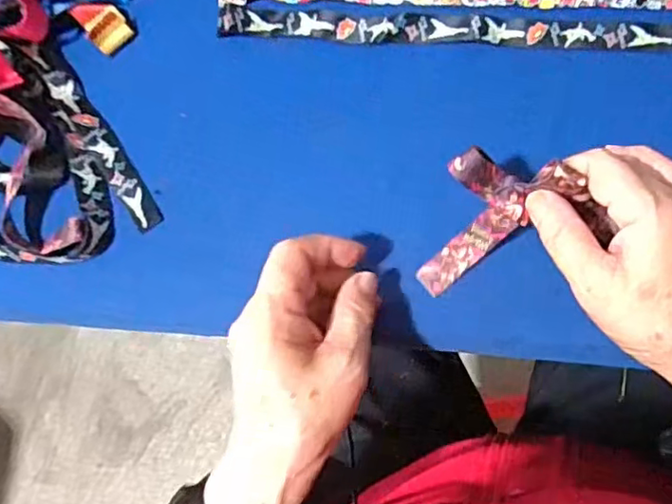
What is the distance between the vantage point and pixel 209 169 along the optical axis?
447 mm

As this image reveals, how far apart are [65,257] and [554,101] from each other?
1.132 feet

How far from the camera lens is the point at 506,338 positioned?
365 mm

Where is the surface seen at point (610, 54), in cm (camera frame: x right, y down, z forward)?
(17.7, -12.8, 36.6)

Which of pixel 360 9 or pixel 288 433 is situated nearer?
pixel 288 433

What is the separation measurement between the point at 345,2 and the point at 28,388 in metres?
1.20

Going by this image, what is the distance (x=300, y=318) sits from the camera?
1.062 feet

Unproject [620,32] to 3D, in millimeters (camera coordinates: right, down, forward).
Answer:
(183, -142, 366)

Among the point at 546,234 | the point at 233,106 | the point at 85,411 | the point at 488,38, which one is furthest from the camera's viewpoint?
the point at 85,411

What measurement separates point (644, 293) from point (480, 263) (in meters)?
0.11

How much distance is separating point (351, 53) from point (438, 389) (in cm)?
33.0

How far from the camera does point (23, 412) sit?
135.4 cm

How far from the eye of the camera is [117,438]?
129.2 centimetres

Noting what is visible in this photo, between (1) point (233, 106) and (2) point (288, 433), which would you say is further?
(1) point (233, 106)

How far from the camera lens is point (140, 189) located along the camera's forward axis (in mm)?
460

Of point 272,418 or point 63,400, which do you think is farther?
point 63,400

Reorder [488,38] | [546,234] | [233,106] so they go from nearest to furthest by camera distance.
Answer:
[546,234]
[488,38]
[233,106]

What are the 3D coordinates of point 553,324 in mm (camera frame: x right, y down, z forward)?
(136, 45, 353)

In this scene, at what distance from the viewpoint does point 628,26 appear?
36.4cm

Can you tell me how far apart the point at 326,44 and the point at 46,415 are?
1.17 metres

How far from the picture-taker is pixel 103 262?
457 mm

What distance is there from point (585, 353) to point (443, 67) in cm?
20.7

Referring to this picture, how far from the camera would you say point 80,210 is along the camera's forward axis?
45.8cm
